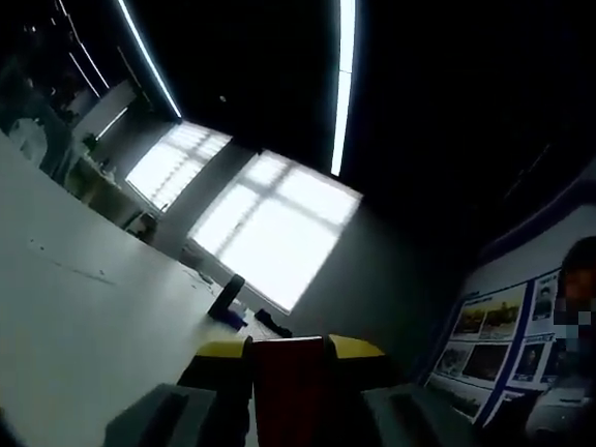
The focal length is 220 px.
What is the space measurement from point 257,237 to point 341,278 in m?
1.134

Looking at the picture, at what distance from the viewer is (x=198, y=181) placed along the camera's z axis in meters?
3.066

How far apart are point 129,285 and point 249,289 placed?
198.9cm

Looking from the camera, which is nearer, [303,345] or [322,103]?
[303,345]

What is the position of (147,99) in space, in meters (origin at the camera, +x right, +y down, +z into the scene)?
(-3.675, -3.140, 3.827)

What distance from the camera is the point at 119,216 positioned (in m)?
1.223

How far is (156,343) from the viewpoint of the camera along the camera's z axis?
33.5 cm

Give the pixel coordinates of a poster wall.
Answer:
(499, 330)

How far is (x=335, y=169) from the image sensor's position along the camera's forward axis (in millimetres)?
2466

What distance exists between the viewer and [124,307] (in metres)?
0.350

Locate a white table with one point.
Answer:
[59, 315]

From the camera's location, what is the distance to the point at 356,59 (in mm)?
1211

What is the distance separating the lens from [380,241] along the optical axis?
2.499m

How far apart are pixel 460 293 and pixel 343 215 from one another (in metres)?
1.741

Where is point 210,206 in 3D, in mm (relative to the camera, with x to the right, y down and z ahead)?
(-1203, -245, 2856)

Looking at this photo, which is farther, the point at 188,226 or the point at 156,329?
the point at 188,226

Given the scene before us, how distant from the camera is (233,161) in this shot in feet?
10.436

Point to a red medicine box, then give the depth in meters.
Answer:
(292,392), 0.086 meters

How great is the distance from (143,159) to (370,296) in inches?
183.72

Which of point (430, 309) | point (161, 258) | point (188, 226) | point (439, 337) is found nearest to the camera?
point (161, 258)
